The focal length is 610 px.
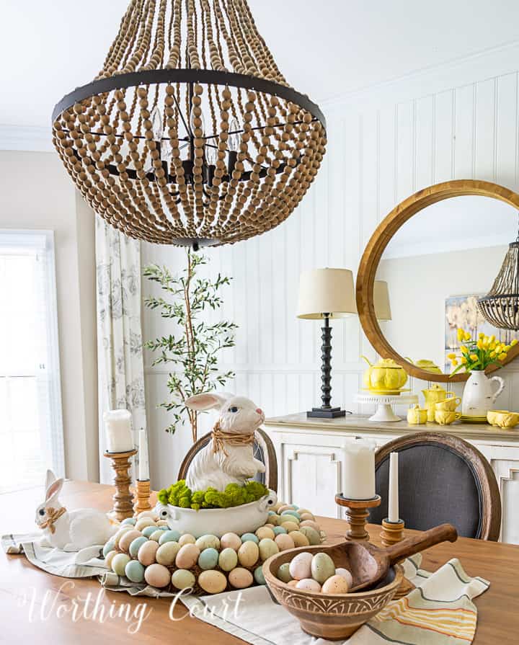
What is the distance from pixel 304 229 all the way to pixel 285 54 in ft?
3.39

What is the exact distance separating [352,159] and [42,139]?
191cm

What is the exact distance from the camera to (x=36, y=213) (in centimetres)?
379

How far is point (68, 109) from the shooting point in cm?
113

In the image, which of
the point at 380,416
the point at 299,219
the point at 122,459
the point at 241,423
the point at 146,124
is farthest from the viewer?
the point at 299,219

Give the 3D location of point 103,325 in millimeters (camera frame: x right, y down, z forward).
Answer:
(-1004, 19, 3916)

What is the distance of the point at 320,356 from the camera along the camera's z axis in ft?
11.4

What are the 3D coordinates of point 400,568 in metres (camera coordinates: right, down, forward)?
(0.23, 0.40, 1.00)

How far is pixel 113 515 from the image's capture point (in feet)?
5.26

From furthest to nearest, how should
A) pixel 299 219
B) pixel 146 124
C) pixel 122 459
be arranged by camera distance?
pixel 299 219 > pixel 122 459 > pixel 146 124

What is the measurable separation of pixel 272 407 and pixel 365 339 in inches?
29.5

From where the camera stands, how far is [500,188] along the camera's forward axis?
2822mm

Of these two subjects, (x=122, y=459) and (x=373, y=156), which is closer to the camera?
(x=122, y=459)

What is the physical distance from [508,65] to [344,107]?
2.96 ft

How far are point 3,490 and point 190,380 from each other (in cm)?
127

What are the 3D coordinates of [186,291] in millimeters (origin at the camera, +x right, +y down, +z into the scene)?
(-453, -192, 3773)

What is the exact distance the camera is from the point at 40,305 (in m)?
3.77

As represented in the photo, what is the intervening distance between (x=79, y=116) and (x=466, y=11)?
2.06 meters

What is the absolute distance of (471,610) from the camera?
40.7 inches

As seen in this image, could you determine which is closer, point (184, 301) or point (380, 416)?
point (380, 416)

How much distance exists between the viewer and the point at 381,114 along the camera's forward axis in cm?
331

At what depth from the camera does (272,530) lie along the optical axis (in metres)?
1.25
